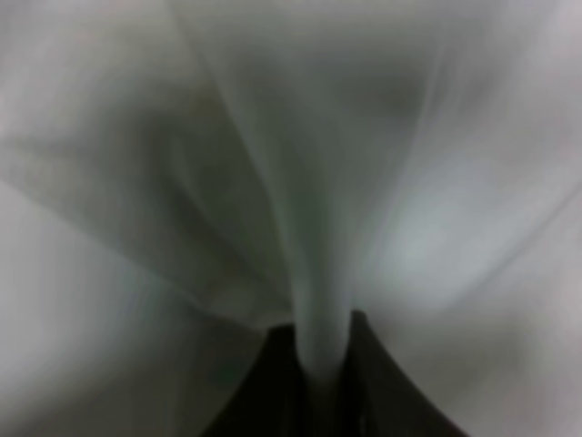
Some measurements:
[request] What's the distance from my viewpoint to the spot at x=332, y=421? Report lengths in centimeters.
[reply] 10.9
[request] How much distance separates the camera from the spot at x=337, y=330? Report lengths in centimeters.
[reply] 12.0
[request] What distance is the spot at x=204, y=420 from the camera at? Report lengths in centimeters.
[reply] 13.9
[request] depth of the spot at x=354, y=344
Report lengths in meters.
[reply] 0.104
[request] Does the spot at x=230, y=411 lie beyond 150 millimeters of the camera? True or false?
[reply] false
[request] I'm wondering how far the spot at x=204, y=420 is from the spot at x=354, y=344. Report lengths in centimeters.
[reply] 5.5
